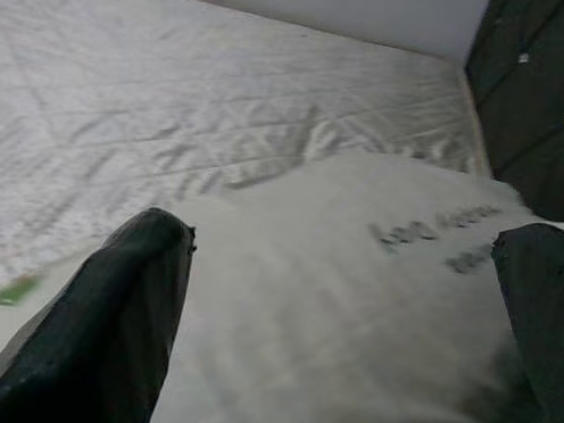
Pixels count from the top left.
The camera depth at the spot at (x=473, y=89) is 103.9 cm.
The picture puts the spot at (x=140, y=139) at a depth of 72.7 cm.
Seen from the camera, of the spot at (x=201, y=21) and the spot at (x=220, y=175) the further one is the spot at (x=201, y=21).
